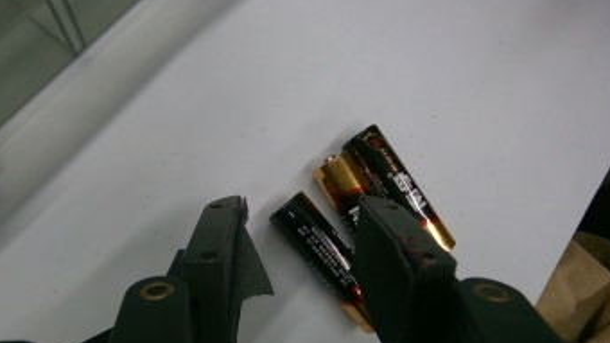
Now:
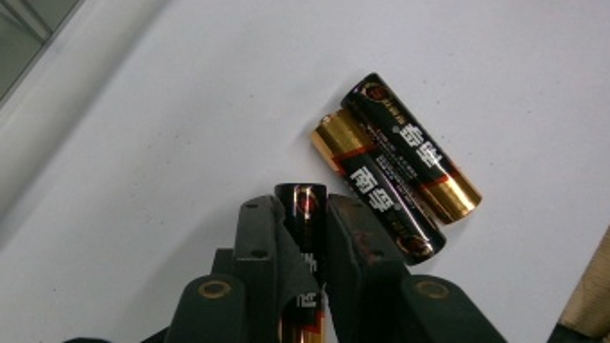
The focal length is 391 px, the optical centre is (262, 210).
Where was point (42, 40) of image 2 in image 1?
[75, 51]
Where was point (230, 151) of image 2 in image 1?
[239, 177]
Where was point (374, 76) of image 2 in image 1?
[374, 127]
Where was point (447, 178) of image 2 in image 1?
[428, 222]
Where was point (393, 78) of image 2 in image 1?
[387, 130]
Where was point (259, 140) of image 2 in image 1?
[266, 171]
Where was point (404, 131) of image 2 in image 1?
[397, 178]
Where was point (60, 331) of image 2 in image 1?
[55, 334]
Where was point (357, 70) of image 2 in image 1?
[357, 120]
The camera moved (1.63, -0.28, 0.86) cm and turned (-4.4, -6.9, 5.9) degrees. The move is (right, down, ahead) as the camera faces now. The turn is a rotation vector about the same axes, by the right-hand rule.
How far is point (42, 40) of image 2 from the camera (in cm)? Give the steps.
In image 1: (75, 51)
Lens distortion: small
Corrected for the turn = (75, 51) rotated by (4.4, 6.9, -5.9) degrees = (109, 42)
Parallax in x = 109 − 42 = 67 px
Pixels from centre = 109 − 262 = -153 px
Depth = (focal length × move right − pixels from centre × move ahead) ÷ parallax = (391 × 1.63 − (-153) × 0.86) ÷ 67 = (637.33 − (-131.58)) ÷ 67 = 768.91 ÷ 67 = 11.5 cm
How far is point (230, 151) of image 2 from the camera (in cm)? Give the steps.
In image 1: (239, 177)
Lens distortion: small
Corrected for the turn = (239, 177) rotated by (4.4, 6.9, -5.9) degrees = (281, 147)
Parallax in x = 281 − 230 = 51 px
Pixels from centre = 281 − 262 = 19 px
Depth = (focal length × move right − pixels from centre × move ahead) ÷ parallax = (391 × 1.63 − 19 × 0.86) ÷ 51 = (637.33 − 16.34) ÷ 51 = 620.99 ÷ 51 = 12.2 cm
